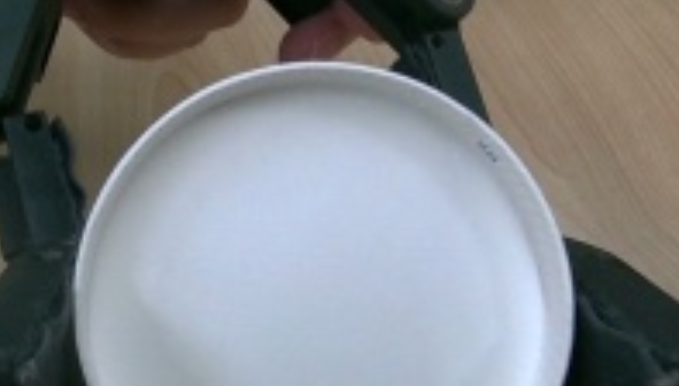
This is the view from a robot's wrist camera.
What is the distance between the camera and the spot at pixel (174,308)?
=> About 7.7 centimeters from the camera.
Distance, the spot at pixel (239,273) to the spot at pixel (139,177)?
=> Just about 1.5 centimeters.
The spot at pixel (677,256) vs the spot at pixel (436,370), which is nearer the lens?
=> Should be the spot at pixel (436,370).
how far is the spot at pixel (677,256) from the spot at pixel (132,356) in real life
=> About 20.6 centimeters, straight-line.
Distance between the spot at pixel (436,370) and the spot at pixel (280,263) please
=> My estimate is 1.9 centimeters.
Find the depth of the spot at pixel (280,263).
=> About 7.9 centimeters.
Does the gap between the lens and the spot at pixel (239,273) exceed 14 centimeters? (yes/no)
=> No.
